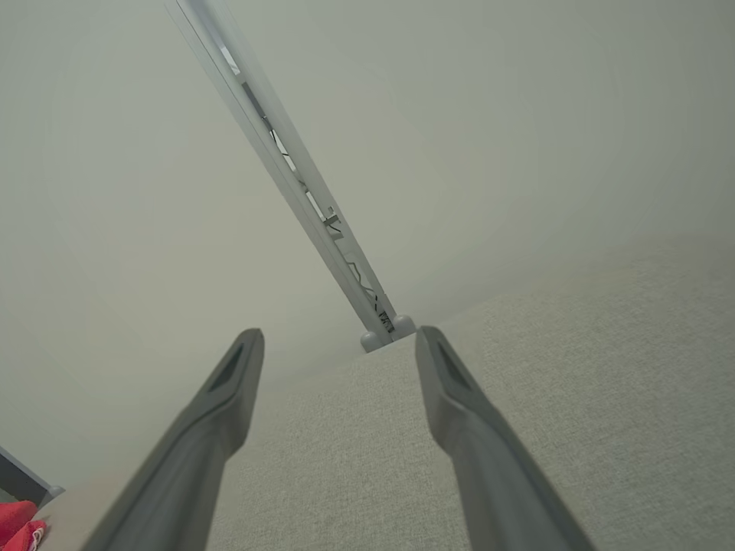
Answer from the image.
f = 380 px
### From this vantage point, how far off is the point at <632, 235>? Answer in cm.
It's about 73.6 centimetres away.

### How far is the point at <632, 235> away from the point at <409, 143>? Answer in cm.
44.8 centimetres or so.

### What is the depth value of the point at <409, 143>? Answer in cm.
66.0 centimetres, roughly.

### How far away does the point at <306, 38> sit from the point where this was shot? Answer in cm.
Depth: 59.5 centimetres.

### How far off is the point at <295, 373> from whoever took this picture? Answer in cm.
It's roughly 81.5 centimetres from the lens.

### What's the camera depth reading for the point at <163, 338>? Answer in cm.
About 76.5 centimetres.

